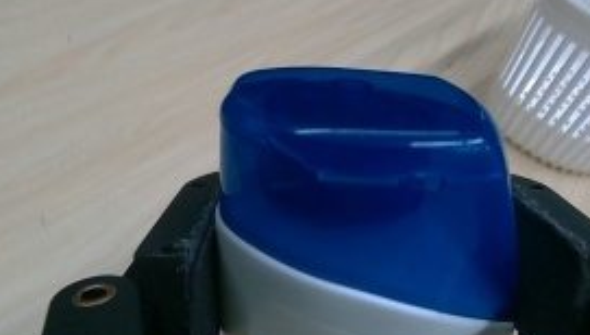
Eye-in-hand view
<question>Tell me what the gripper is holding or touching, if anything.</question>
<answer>The gripper has a white container with a glossy blue cap between its black jaws.</answer>
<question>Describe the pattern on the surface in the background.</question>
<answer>Light wood grain</answer>
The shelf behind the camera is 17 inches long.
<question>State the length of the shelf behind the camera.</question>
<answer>The shelf behind the camera is 17 inches long.</answer>
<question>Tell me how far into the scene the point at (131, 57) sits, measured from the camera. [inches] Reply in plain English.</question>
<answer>Close to 12.3in.</answer>
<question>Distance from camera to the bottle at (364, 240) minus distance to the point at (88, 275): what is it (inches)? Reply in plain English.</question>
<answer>I'd say -5.7in.</answer>
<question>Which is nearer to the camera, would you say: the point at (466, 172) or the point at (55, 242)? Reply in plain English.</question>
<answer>The point at (466, 172) is closer to the camera.</answer>
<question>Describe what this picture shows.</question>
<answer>A white container with a shiny blue cap sits between two black gripper jaws above a light wooden surface, with part of a slotted white plastic basket at the upper right.</answer>
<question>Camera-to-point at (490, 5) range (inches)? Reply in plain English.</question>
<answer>It's about 17.3in away.</answer>
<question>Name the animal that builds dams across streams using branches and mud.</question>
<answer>Beavers build dams across streams using branches and mud.</answer>
